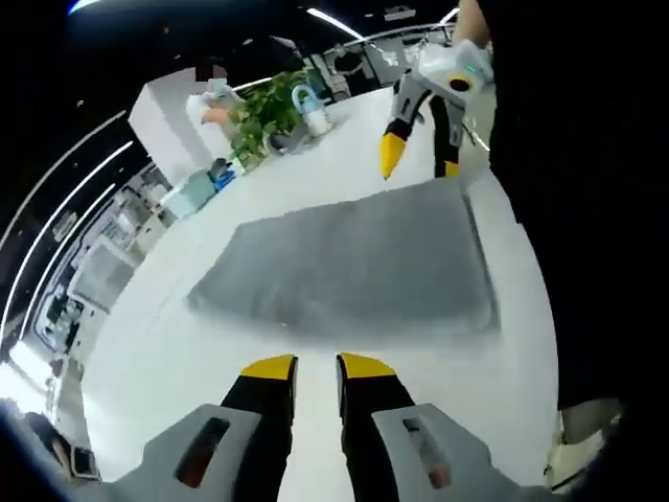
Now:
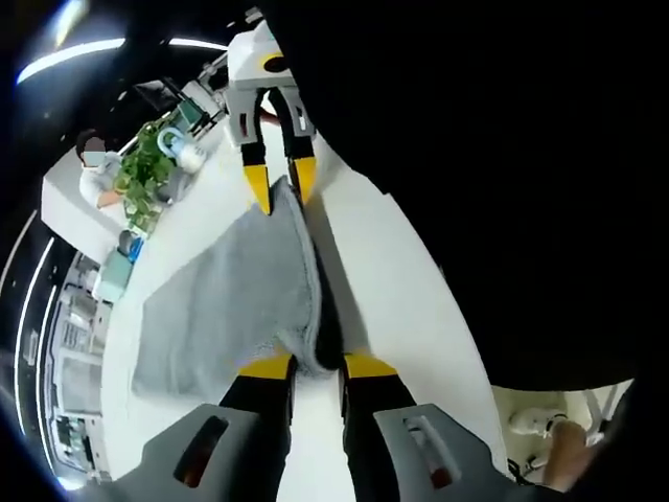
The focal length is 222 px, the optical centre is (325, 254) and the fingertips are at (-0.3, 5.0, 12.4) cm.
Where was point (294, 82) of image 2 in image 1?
[462, 104]
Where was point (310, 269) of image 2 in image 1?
[469, 261]
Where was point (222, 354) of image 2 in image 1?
[339, 299]
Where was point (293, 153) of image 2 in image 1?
[444, 155]
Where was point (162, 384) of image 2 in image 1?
[243, 306]
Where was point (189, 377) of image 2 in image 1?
[294, 306]
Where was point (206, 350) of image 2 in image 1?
[319, 290]
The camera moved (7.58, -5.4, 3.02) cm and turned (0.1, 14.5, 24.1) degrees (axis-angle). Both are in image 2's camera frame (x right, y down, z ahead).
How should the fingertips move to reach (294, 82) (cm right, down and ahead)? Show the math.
Same point in image 1: (462, 104)
Lens distortion: too large to triangulate
Estimated depth ≈ 17.9 cm
Right of the camera ≈ -3.2 cm
Down from the camera ≈ -18.0 cm
From the fingertips = (right, down, depth) - fingertips = (-3.2, -18.0, 17.9) - (-0.3, 5.0, 12.4) = (-2.9, -23.0, 5.5) cm
Would the fingertips close on that exact spot? no
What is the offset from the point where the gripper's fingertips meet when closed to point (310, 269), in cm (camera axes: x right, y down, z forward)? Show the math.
Same point in image 1: (469, 261)
Lens distortion: too large to triangulate
Estimated depth ≈ 15.5 cm
Right of the camera = (x - centre x) × depth / focal length = (310 - 325) × 15.5 / 222 = -1.0 cm
Down from the camera = (y - centre y) × depth / focal length = (269 - 254) × 15.5 / 222 = 1.0 cm
From the fingertips = (right, down, depth) - fingertips = (-1.0, 1.0, 15.5) - (-0.3, 5.0, 12.4) = (-0.7, -4.0, 3.1) cm
Would the fingertips close on that exact spot? no
